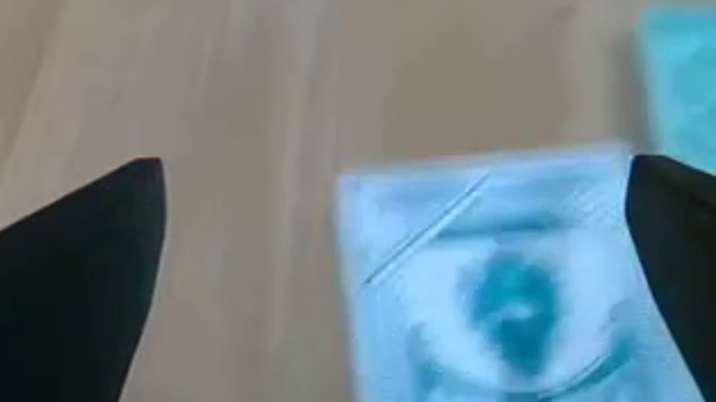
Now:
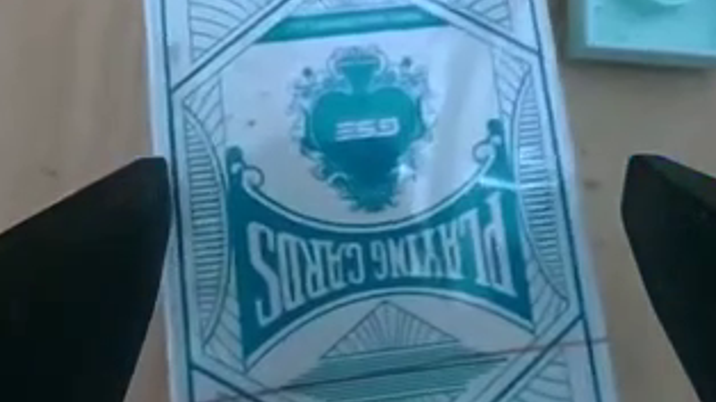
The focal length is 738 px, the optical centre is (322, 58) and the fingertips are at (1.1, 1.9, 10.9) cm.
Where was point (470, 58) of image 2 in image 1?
[589, 252]
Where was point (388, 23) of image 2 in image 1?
[526, 227]
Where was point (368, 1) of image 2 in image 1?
[510, 210]
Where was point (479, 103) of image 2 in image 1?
[598, 288]
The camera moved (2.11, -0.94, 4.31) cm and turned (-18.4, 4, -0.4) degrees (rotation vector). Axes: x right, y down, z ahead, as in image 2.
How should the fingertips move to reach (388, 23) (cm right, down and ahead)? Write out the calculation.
In image 1: (526, 227)
Lens distortion: small
Corrected for the turn = (526, 227) rotated by (18.4, -4, 0.4) degrees = (467, -13)
Disparity in x = 467 - 388 = 79 px
Pixels from centre = 467 - 322 = 145 px
Depth = (focal length * move right - pixels from centre * move ahead) / disparity = (738 * 2.11 - 145 * 4.31) / 79 = (1557.18 - 624.95) / 79 = 932.23 / 79 = 11.8 cm
Right of the camera = (x - centre x) * depth / focal length = (388 - 322) * 11.8 / 738 = 1.1 cm
Down from the camera = (y - centre y) * depth / focal length = (23 - 58) * 11.8 / 738 = -0.6 cm
Offset = (right, down, depth) - fingertips = (1.1, -0.6, 11.8) - (1.1, 1.9, 10.9) = (0.0, -2.5, 0.9) cm
Would the fingertips close on that exact spot? no
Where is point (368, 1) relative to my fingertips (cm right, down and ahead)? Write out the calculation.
In image 1: (510, 210)
Lens distortion: small
Corrected for the turn = (510, 210) rotated by (18.4, -4, 0.4) degrees = (453, -29)
Disparity in x = 453 - 368 = 85 px
Pixels from centre = 453 - 322 = 131 px
Depth = (focal length * move right - pixels from centre * move ahead) / disparity = (738 * 2.11 - 131 * 4.31) / 85 = (1557.18 - 564.61) / 85 = 992.57 / 85 = 11.7 cm
Right of the camera = (x - centre x) * depth / focal length = (368 - 322) * 11.7 / 738 = 0.7 cm
Down from the camera = (y - centre y) * depth / focal length = (1 - 58) * 11.7 / 738 = -0.9 cm
Offset = (right, down, depth) - fingertips = (0.7, -0.9, 11.7) - (1.1, 1.9, 10.9) = (-0.4, -2.8, 0.8) cm
Would the fingertips close on that exact spot? no
